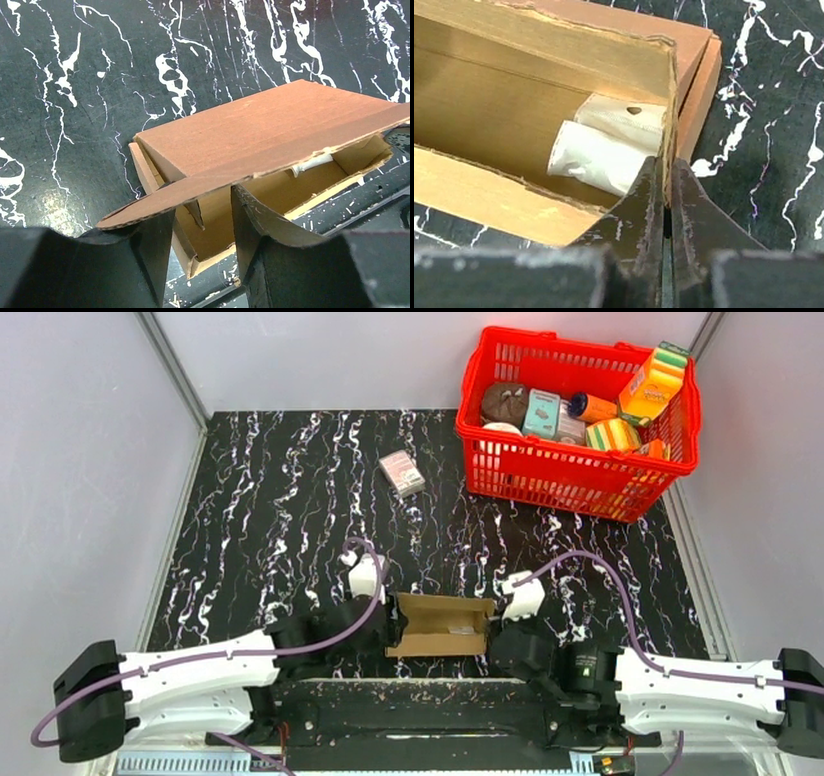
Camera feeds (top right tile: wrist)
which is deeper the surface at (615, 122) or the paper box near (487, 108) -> the paper box near (487, 108)
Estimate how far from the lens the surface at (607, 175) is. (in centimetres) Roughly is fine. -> 21 centimetres
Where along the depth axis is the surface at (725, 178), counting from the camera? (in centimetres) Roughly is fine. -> 24 centimetres
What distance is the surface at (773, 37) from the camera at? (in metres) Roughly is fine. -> 0.24 metres
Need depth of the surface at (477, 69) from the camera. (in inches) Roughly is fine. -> 10 inches
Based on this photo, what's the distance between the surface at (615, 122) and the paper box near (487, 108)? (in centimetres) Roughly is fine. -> 7 centimetres
